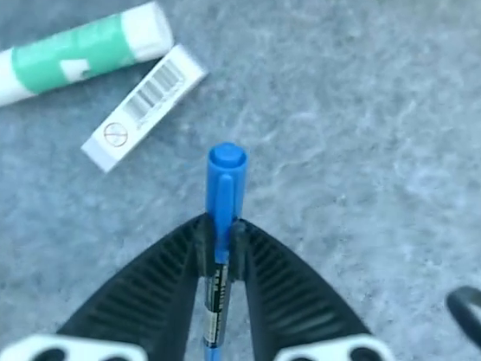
[request] How much length does the eraser at (177, 73) have? I need it in mm. Roughly is fine. Write numbers in words.
[reply] sixty-one millimetres
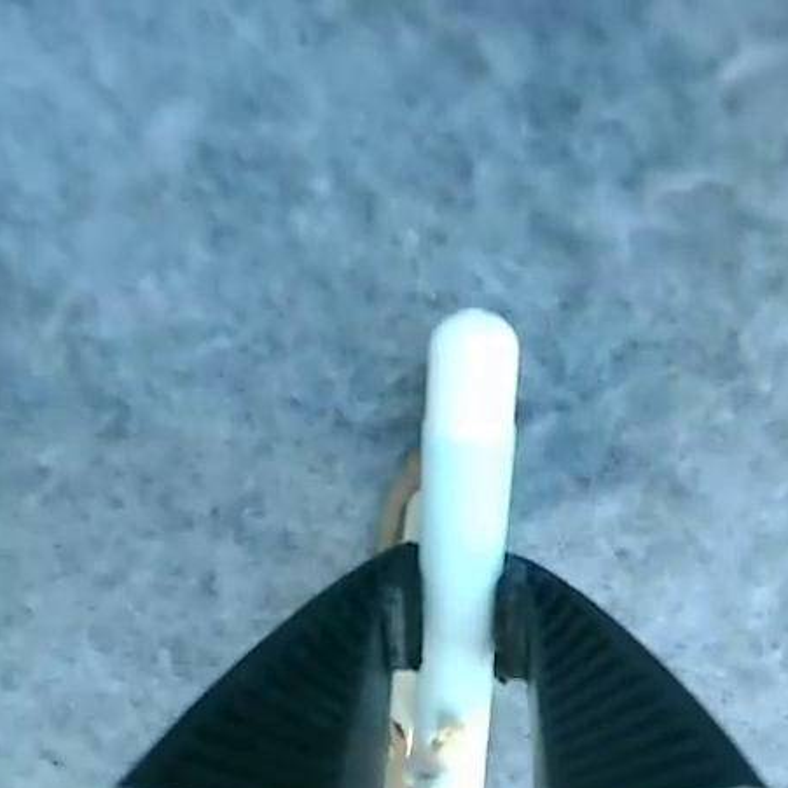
[request] How much length does the rounded white cap have? I need it in mm. Roughly is fine. Write numbers in words.
[reply] seventeen millimetres
